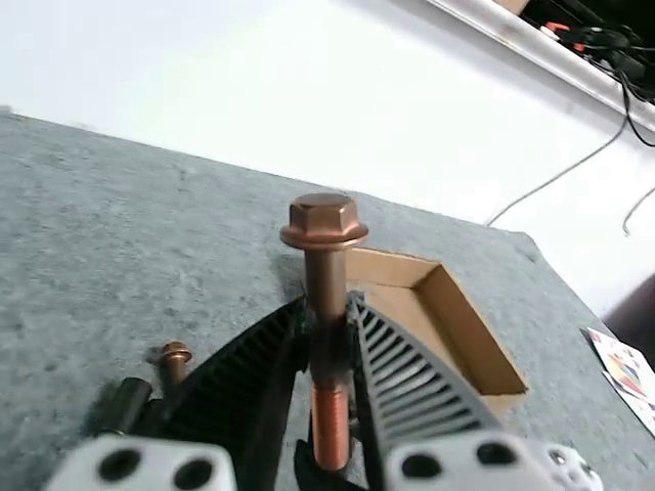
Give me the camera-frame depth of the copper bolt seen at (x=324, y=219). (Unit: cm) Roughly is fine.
About 11 centimeters from the camera.

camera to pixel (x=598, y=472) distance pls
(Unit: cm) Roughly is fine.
41 centimeters from the camera.

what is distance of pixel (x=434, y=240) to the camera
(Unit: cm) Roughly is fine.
The camera is 63 centimeters from pixel (x=434, y=240).

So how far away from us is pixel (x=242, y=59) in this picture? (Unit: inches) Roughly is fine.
Somewhere near 18 inches.

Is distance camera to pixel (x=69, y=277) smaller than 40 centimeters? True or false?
true

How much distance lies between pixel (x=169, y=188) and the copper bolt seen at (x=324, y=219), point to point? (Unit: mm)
I get 370 millimeters.

